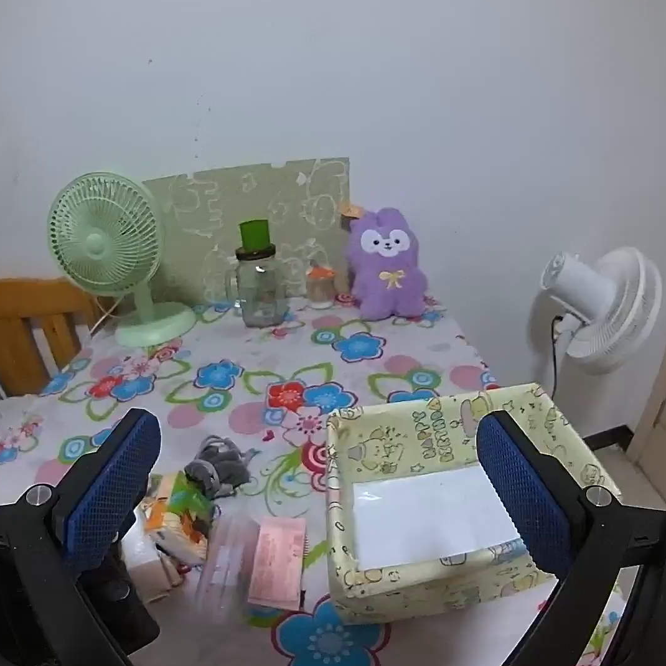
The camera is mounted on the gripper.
If you packed items into a bag while scanning the picture left to right, would the green desk fan at x=104, y=229 go in after the white fan at x=612, y=300?
Answer: no
In image coordinates where y increases downward, which object has the smaller y value: the pink packet at x=277, y=569 or the white fan at x=612, y=300?
Answer: the white fan
If someone blew on the green desk fan at x=104, y=229 from the side facing the middle of the photo, which way would it drift in the image, left or right?
Answer: left
If the image were rotated 180 degrees in its own plane, which side of the white fan at x=612, y=300 would the pink packet at x=277, y=569 be on, right or left?
Answer: right
Photographed from the same distance, which would take up fewer pixels in the image, the purple plush bunny or the pink packet at x=277, y=569?
Answer: the pink packet
Someone told to hand over the left one of the pink packet at x=277, y=569 and the purple plush bunny, as seen in this photo, gives the pink packet at x=277, y=569. Was that wrong?
Answer: no
